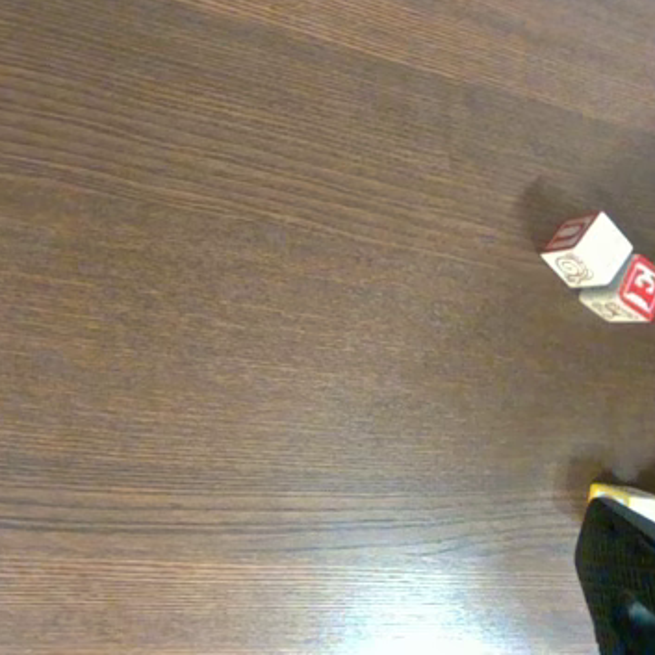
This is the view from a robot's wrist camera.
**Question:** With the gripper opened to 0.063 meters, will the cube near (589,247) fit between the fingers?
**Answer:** Yes

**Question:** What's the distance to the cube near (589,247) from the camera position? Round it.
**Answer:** 0.34 meters

